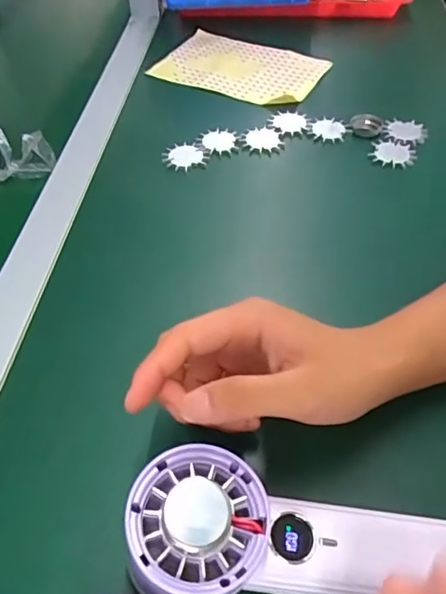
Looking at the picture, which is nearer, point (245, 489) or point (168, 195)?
point (245, 489)

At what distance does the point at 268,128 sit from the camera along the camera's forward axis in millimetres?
508

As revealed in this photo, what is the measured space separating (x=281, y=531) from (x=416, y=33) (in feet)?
2.33

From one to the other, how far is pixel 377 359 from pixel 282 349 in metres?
0.06

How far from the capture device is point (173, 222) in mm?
535

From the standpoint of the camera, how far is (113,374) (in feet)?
1.93

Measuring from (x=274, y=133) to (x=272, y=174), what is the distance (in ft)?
0.14

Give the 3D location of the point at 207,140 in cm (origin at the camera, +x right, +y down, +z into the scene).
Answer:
(-1.5, -15.6, 50.1)

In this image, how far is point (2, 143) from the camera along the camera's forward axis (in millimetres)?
495

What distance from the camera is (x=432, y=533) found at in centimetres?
24.9

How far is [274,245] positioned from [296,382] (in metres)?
0.31

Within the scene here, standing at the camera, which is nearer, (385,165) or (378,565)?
(378,565)

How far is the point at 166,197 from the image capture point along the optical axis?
518mm

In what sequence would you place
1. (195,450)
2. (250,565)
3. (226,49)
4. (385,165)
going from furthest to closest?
(226,49) → (385,165) → (195,450) → (250,565)

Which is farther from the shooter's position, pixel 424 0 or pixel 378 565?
pixel 424 0

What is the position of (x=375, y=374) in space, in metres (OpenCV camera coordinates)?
(0.083, 0.042, 0.274)

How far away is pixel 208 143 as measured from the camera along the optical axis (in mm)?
500

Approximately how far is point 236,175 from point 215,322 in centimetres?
26.9

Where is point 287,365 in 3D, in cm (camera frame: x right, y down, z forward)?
(3.4, 3.6, 26.4)

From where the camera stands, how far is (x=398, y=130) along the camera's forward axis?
1.659 ft

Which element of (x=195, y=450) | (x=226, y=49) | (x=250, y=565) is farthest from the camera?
(x=226, y=49)

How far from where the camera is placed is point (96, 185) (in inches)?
19.63

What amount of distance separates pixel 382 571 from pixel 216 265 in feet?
1.23
